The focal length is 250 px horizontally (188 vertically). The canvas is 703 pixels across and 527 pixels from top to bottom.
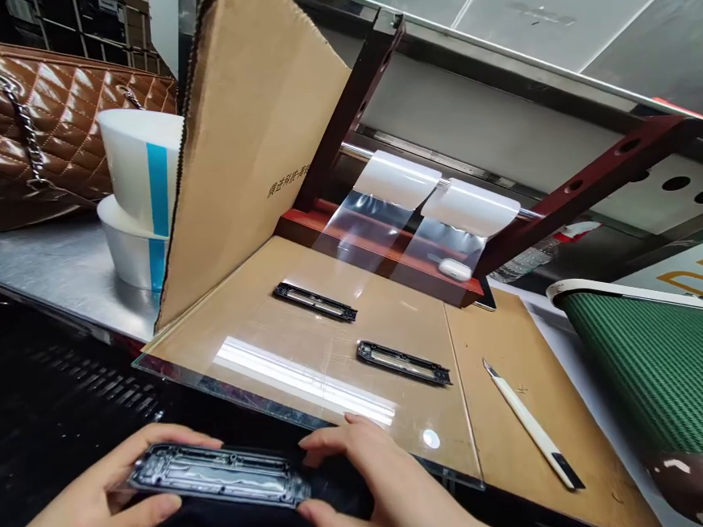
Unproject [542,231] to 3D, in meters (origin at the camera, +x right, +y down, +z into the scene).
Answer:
(0.294, -0.068, 0.426)

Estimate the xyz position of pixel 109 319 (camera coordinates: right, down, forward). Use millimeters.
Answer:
(-252, 77, 237)

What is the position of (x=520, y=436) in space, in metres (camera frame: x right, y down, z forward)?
(0.189, 0.259, 0.327)

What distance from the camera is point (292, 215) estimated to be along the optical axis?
44.5cm

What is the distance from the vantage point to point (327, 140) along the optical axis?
0.368 m

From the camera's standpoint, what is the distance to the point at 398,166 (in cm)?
37.6

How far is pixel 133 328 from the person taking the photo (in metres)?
0.239

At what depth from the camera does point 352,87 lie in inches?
12.31

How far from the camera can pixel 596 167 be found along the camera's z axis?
37.2 centimetres

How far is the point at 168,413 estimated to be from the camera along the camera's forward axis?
48.9 centimetres

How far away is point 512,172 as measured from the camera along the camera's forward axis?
1.736ft

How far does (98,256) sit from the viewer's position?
28.5 centimetres
